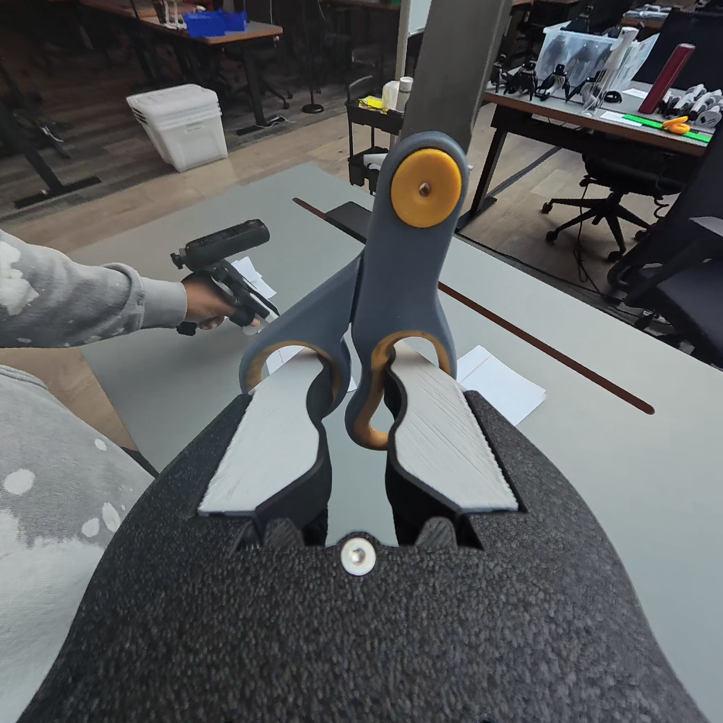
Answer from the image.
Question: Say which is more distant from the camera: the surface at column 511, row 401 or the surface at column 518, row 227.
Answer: surface at column 518, row 227

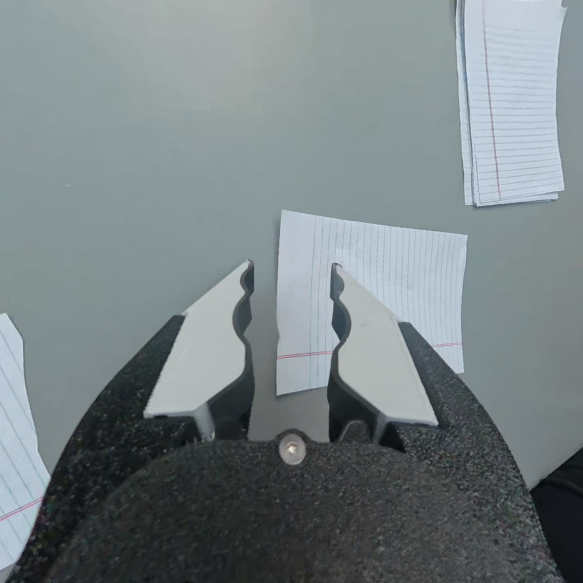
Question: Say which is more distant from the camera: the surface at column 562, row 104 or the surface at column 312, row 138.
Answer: surface at column 562, row 104

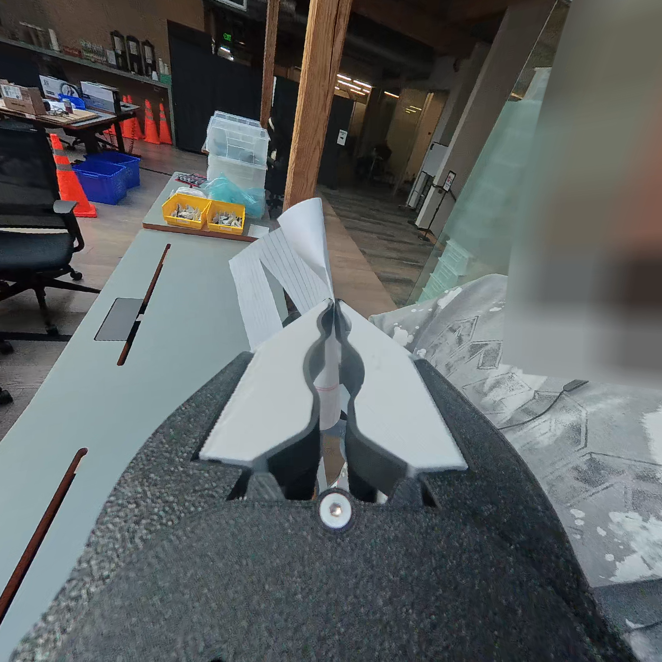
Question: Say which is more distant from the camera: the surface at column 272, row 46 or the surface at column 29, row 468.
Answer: surface at column 272, row 46

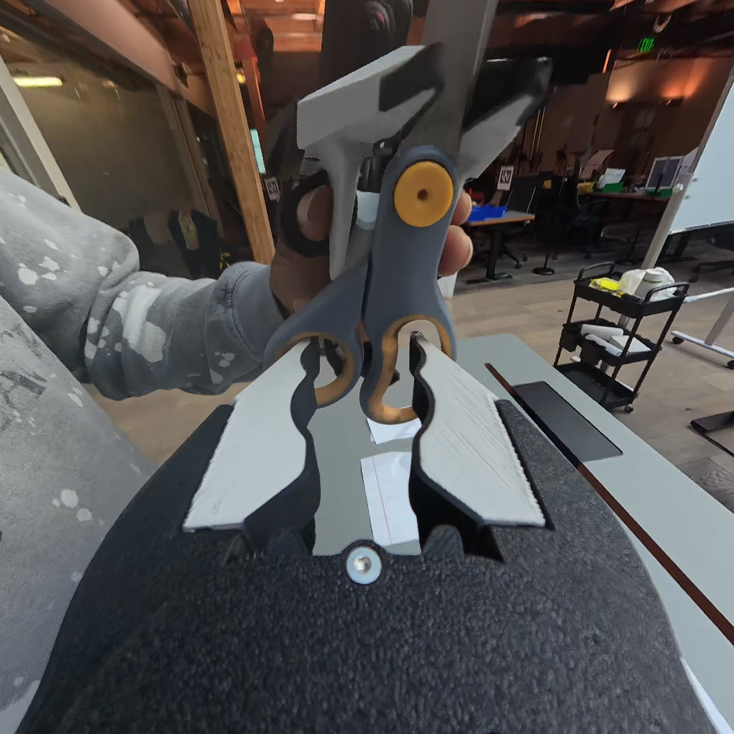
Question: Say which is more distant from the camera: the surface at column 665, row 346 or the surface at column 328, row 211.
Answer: surface at column 665, row 346

